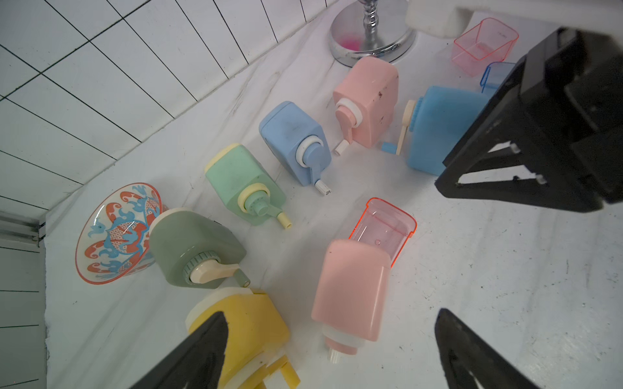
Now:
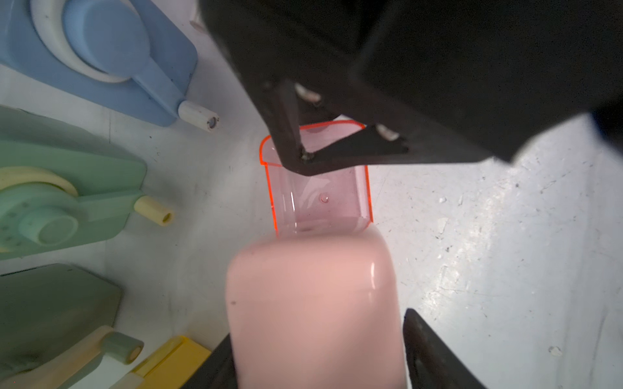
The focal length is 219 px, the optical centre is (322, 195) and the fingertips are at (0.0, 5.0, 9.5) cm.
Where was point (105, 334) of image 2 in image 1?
[237, 268]
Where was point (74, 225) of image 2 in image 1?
[267, 211]
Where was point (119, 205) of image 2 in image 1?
[275, 212]
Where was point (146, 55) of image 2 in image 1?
[319, 162]
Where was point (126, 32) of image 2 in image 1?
[319, 155]
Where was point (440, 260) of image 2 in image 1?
[424, 313]
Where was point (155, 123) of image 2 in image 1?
[300, 183]
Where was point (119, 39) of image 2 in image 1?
[316, 156]
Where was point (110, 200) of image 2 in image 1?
[275, 208]
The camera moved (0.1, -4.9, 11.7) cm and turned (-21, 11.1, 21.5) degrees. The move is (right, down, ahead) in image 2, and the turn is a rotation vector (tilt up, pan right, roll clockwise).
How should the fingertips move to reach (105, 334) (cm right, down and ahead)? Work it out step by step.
Same point in image 1: (237, 268)
Lens distortion: small
Corrected for the turn = (237, 268) rotated by (21, -11.1, -21.5) degrees = (213, 223)
Shift in y = 223 − 334 = -111 px
Pixels from centre = 223 − 195 = 28 px
Depth = (focal length × move down − pixels from centre × move ahead) / shift = (219 × (-4.9) − 28 × 11.7) / (-111) = (-1073.1 − 327.6) / (-111) = -1400.7 / (-111) = 12.6 cm
Right of the camera ≈ -12.5 cm
Down from the camera ≈ 7.5 cm
Offset = (right, down, depth) − fingertips = (-12.5, 7.5, 12.6) − (0.0, 5.0, 9.5) = (-12.5, 2.5, 3.1) cm
Is that point where the fingertips would close? no
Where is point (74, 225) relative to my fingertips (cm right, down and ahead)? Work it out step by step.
Same point in image 1: (267, 211)
Lens distortion: small
Corrected for the turn = (267, 211) rotated by (21, -11.1, -21.5) degrees = (213, 159)
Shift in x = 213 − 74 = 139 px
Pixels from centre = 213 − 322 = -109 px
Depth = (focal length × move right − pixels from centre × move ahead) / shift = (219 × 0.1 − (-109) × 11.7) / 139 = (21.9 − (-1275.3)) / 139 = 1297.2 / 139 = 9.3 cm
Right of the camera = (x − centre x) × depth / focal length = (74 − 322) × 9.3 / 219 = -10.5 cm
Down from the camera = (y − centre y) × depth / focal length = (225 − 195) × 9.3 / 219 = 1.3 cm
Offset = (right, down, depth) − fingertips = (-10.5, 1.3, 9.3) − (0.0, 5.0, 9.5) = (-10.5, -3.7, -0.2) cm
Is that point where the fingertips would close? no
